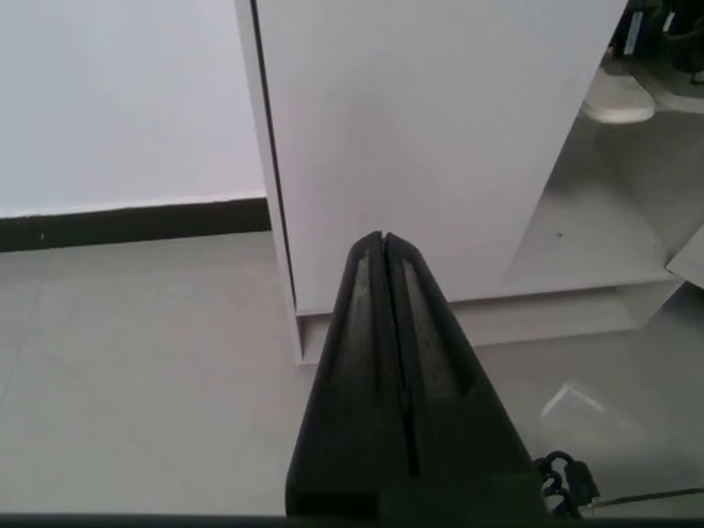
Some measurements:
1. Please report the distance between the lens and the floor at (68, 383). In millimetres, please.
697mm
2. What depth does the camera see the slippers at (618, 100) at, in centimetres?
48.4cm
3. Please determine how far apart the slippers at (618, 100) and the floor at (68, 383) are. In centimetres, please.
79.7cm
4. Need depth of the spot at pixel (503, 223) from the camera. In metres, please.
0.521m
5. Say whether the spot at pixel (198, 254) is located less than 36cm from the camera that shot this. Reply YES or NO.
NO
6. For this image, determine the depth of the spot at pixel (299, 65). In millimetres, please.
349mm
